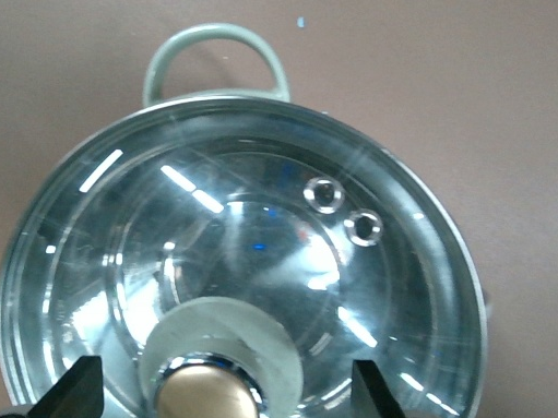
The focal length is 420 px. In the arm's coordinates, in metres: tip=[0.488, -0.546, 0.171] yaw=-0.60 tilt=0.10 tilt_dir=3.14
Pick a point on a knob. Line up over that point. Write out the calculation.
Knob: at (210, 413)
Going straight down, the gripper lands at: (228, 382)
Offset right in the picture ≈ -0.003 m
Offset up in the picture ≈ 0.001 m
Picture right, in the arm's axes = (cos(yaw), sin(yaw)) = (cos(-0.60), sin(-0.60)) = (0.825, -0.565)
Picture up, in the arm's axes = (-sin(yaw), cos(yaw)) = (0.565, 0.825)
Move = offset right × picture right + offset up × picture up = -0.003 × (0.825, -0.565) + 0.001 × (0.565, 0.825) = (-0.002, 0.003) m
New position = tip + move = (0.488, -0.546) + (-0.002, 0.003) = (0.486, -0.543) m
Distance to move = √((-0.002)² + 0.003²) = 0.004 m
Lined up before moving (within 0.02 m)? 0.004 < 0.02, so yes
